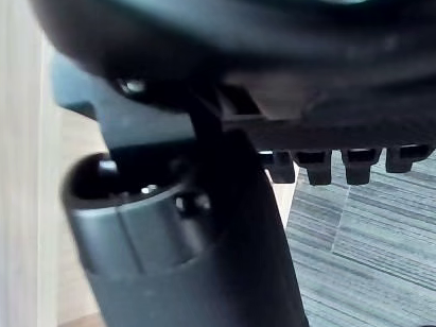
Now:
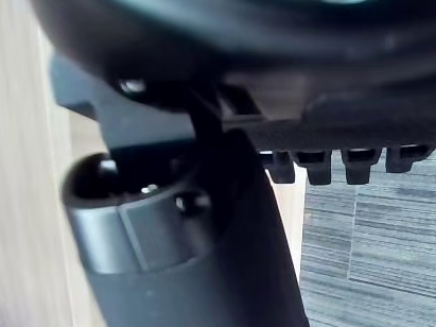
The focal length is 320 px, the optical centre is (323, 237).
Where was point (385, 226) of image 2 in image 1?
[378, 204]
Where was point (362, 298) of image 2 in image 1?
[341, 274]
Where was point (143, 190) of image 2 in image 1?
on the gripper
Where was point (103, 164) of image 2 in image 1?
on the gripper
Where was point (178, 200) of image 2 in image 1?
on the gripper
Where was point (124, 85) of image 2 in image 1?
on the gripper
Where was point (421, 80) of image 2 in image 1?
on the gripper
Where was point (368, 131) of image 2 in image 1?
on the gripper
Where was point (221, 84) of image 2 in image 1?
on the gripper
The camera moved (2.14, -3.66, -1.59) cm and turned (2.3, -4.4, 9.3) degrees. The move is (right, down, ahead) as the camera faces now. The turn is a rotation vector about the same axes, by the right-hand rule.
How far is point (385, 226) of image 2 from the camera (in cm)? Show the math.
Same point in image 1: (378, 204)
Lens distortion: small
Corrected for the turn = (378, 204) rotated by (-2.3, 4.4, -9.3) degrees = (398, 206)
Disparity in y = 206 - 226 = -20 px
Pixels from centre = 206 - 237 = -31 px
Depth = (focal length · move down - pixels from centre · move ahead) / disparity = (320 · (-3.66) - (-31) · (-1.59)) / (-20) = (-1171.2 - 49.29) / (-20) = -1220.49 / (-20) = 61.0 cm
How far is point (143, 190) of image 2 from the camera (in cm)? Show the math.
Same point in image 1: it moves with the camera, so can't triangulate
Depth ≈ 5.2 cm
